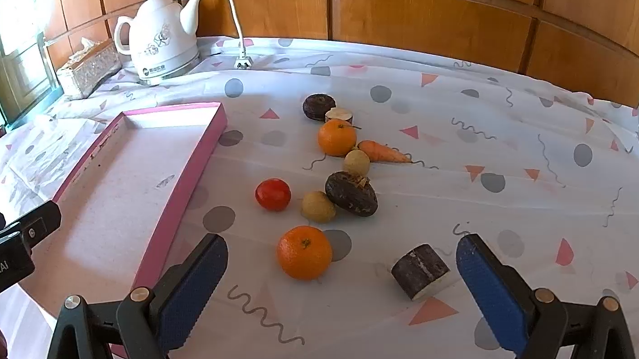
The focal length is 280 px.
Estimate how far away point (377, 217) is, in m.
0.245
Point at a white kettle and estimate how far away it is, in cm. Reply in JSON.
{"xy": [162, 31], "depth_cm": 42.3}
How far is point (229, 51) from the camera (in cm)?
54.5
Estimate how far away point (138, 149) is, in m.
0.304
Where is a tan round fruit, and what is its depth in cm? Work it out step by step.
Position in the image: (318, 207)
Endpoints: (302, 199), (334, 215)
Size in the image = sqrt((334 - 302)^2 + (215 - 199)^2) = 36 px
True size ≈ 3.1 cm
Distance = focal length * true size / size in the image = 280 * 3.1 / 36 = 24.1 cm
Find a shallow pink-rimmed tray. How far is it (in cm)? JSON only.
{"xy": [122, 201], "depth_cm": 23.4}
